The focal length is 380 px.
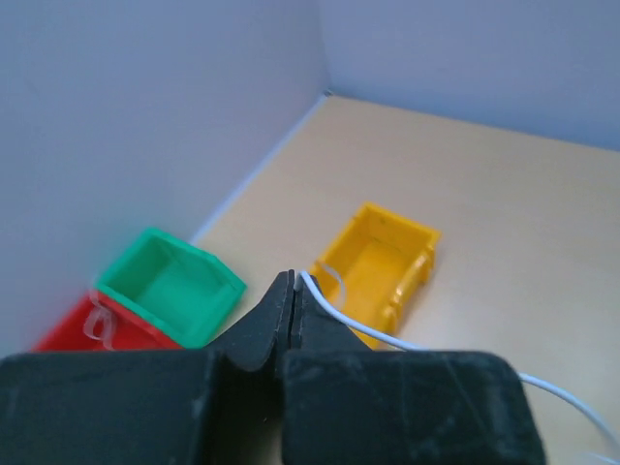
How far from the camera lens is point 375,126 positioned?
0.791 m

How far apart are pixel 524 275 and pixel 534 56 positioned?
1.198 ft

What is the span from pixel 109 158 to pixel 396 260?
0.428 m

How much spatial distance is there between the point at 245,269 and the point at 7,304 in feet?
1.030

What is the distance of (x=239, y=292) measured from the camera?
0.555m

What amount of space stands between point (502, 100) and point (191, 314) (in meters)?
0.662

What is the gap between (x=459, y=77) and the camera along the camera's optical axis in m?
0.704

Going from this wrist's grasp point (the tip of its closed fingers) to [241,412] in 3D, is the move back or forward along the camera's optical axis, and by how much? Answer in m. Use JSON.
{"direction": "back", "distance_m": 0.098}

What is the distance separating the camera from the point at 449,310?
20.47 inches

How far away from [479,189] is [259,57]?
17.34 inches

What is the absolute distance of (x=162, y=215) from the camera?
600 mm

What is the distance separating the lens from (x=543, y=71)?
2.035 ft

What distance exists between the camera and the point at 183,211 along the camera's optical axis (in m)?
0.632

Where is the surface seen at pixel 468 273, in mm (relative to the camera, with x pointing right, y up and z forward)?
(226, -52, 548)

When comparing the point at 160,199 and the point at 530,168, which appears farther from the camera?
the point at 530,168

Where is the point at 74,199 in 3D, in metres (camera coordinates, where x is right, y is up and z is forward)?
(-0.303, 0.049, 0.476)

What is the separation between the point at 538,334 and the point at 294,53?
0.629 meters

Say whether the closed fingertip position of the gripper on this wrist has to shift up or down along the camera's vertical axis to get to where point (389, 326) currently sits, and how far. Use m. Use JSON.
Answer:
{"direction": "down", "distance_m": 0.096}

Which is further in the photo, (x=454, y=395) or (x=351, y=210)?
(x=351, y=210)

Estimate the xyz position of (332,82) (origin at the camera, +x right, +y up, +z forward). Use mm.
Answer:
(46, 357, 870)

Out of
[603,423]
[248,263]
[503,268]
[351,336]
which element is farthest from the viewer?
[248,263]

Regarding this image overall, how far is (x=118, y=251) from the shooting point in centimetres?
55.5

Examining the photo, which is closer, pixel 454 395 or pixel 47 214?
pixel 454 395

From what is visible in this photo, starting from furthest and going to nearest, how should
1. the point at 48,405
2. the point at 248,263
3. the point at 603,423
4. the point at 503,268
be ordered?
the point at 248,263, the point at 503,268, the point at 603,423, the point at 48,405

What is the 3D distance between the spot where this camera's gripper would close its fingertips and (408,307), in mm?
418

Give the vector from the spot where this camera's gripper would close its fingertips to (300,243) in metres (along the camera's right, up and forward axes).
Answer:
(-0.014, 0.006, 0.491)

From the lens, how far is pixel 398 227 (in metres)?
0.535
